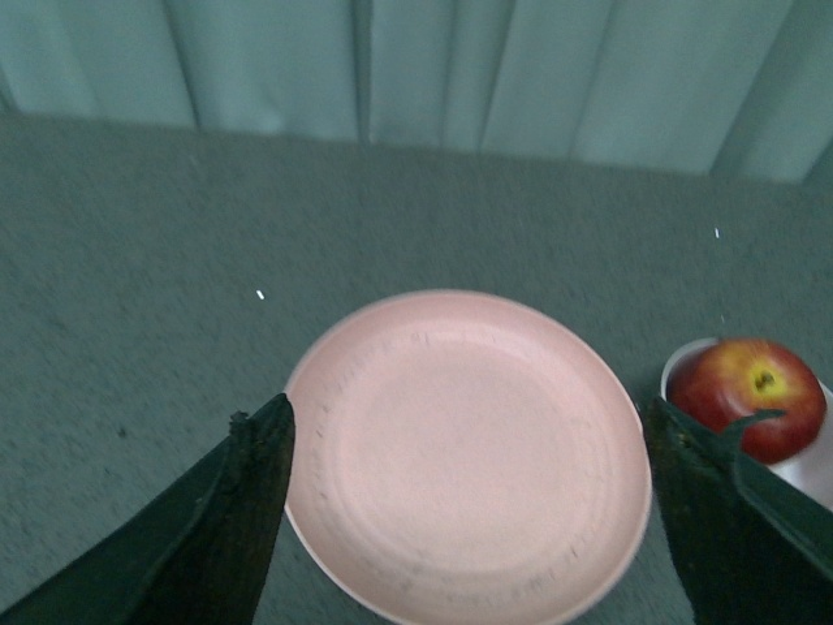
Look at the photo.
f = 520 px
Going by the picture alone, is the apple up or down from the salmon-pink plate near (470, 485)? One word. Format: JSON
Answer: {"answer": "up"}
Is the salmon-pink plate near (470, 485) to the left or right of the apple in the image? Format: JSON
Answer: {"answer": "left"}
Sideways direction to move the gripper away from the bowl near (808, 469)? Format: JSON
Answer: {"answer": "left"}
Would a 0.2 metres forward shift leave the gripper's fingertips beyond the apple? Format: JSON
Answer: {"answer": true}
